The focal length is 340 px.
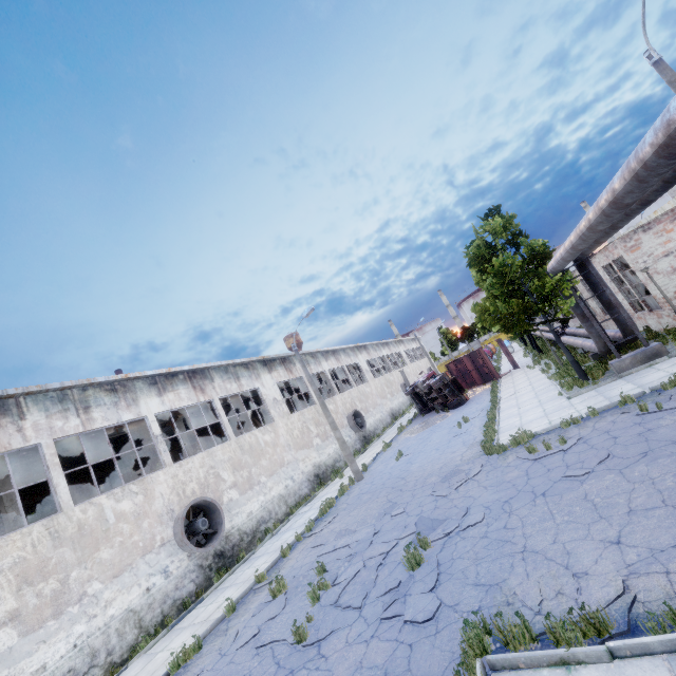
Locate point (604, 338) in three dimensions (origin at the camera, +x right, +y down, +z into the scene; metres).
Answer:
(11.00, 0.02, 13.94)

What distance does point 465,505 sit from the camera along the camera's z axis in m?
9.66

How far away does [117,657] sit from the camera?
11.1 meters

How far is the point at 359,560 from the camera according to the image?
9.72 meters

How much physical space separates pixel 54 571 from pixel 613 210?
18180 millimetres

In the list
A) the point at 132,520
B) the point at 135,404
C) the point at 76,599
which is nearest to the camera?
the point at 76,599

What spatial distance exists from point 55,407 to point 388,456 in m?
17.4

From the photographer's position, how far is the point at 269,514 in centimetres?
1869

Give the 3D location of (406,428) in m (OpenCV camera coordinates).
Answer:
(5.98, 7.93, 29.69)

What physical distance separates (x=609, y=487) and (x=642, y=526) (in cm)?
157

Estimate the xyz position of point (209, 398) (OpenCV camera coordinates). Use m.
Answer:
(-7.40, 3.50, 19.48)

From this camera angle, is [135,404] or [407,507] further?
[135,404]

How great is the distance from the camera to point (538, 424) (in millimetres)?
13156

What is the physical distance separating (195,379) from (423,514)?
14322 millimetres

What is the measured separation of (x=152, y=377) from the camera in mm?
17266

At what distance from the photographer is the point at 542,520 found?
7172mm

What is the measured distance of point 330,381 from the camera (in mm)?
32031

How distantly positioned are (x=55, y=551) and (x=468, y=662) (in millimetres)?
13196

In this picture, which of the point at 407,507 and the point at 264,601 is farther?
the point at 407,507

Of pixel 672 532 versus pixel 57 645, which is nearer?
pixel 672 532

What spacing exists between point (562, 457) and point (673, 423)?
8.48 ft

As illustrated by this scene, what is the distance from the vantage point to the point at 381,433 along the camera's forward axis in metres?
34.8

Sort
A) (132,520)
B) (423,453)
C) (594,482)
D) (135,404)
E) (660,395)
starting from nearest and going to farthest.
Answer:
(594,482), (660,395), (132,520), (135,404), (423,453)
